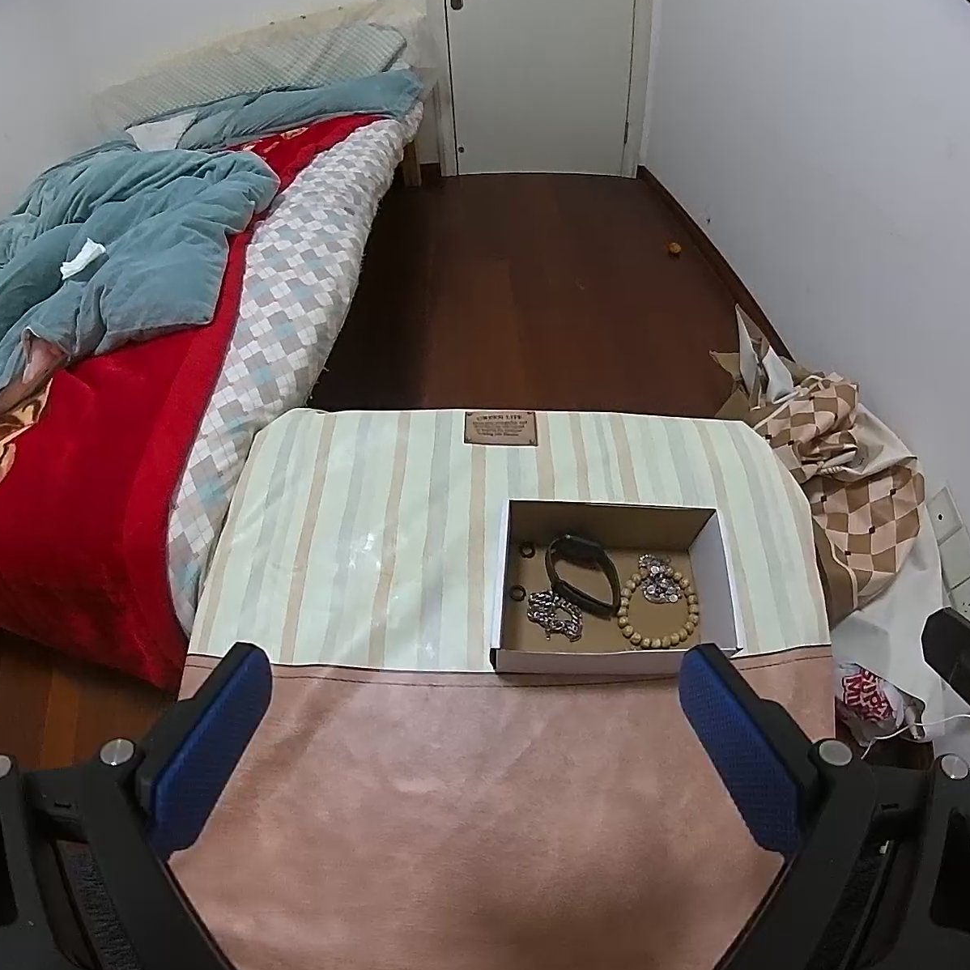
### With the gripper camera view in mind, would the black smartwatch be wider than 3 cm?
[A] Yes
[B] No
[A]

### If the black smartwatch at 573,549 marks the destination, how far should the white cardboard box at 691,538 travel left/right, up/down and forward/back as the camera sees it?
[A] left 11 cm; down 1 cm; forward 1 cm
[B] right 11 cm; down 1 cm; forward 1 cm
[A]

